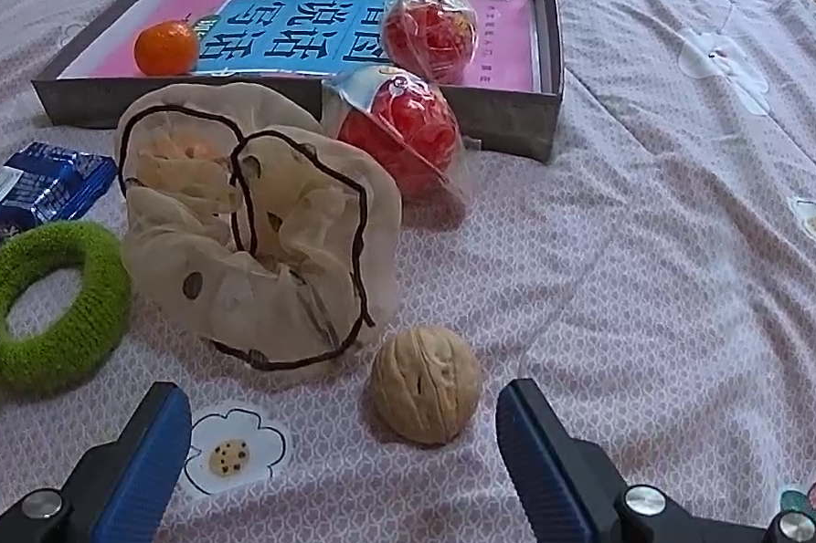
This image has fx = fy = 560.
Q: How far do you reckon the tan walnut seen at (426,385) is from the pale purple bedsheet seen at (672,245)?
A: 12.9 centimeters
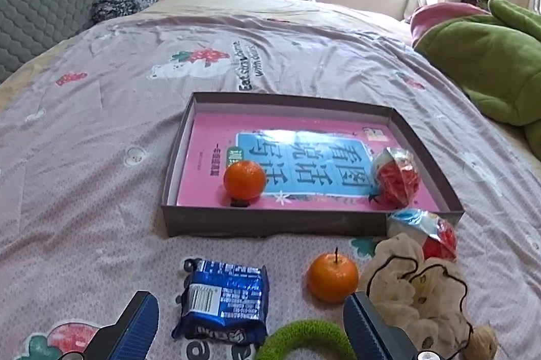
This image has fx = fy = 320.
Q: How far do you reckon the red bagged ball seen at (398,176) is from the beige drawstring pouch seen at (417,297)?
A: 13.1 centimeters
